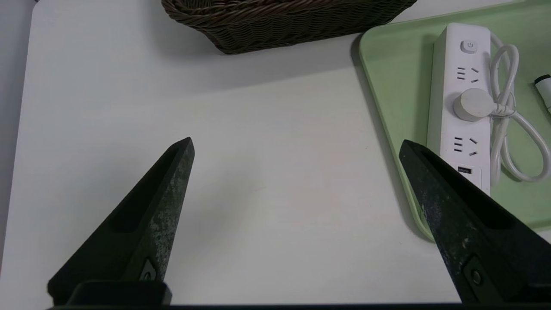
**For the spot at pixel (41,48) and the spot at pixel (412,225), how much farther from the camera is the first?**
9.2 centimeters

**For the spot at pixel (490,117) and the spot at pixel (514,258), how much farther from the camera is the first?**
21.1 centimeters

**For the spot at pixel (49,112) and the spot at pixel (388,253), how much farther from the camera is the first?**
6.7 centimeters

**camera to the white power strip located at (467,107) distance pls**
26.8 centimeters

**Looking at this photo, what's the depth of the spot at pixel (351,140)?**
31.3 centimeters

**Based on this photo, what's the distance between the white power strip located at (467,107) and the spot at pixel (49,112)?**
47.3 centimeters

